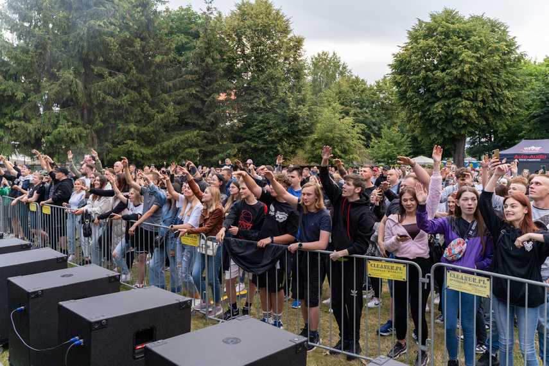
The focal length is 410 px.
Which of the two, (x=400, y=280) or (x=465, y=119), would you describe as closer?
(x=400, y=280)

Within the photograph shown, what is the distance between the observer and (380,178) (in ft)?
39.0

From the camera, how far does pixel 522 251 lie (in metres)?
3.79

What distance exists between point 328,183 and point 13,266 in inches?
150

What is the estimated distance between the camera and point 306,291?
5.06 meters

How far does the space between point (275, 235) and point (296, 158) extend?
32082 mm

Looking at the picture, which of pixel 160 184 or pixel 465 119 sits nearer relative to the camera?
pixel 160 184

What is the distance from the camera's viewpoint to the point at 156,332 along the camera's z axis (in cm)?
331

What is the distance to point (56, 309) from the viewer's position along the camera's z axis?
3912mm

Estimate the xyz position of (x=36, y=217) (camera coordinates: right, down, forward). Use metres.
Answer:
(-5.41, 0.80, 9.41)

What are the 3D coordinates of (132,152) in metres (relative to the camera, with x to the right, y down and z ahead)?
(-9.87, -2.12, 28.72)

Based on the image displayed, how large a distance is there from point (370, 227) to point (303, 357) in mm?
2412

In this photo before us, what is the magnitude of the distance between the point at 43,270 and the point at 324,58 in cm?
6155

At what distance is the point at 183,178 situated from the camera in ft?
47.4

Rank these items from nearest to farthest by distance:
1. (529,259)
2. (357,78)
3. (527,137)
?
(529,259) < (527,137) < (357,78)

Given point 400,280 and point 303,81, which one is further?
point 303,81

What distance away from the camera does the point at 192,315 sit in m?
6.26

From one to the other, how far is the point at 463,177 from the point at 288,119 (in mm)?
28211

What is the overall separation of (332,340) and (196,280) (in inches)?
84.2

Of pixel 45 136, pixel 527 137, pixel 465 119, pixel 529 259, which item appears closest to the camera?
pixel 529 259

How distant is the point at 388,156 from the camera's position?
4050cm

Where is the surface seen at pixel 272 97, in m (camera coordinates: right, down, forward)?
(-0.16, -7.07, 34.06)

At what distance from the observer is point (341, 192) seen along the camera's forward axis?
5156 mm
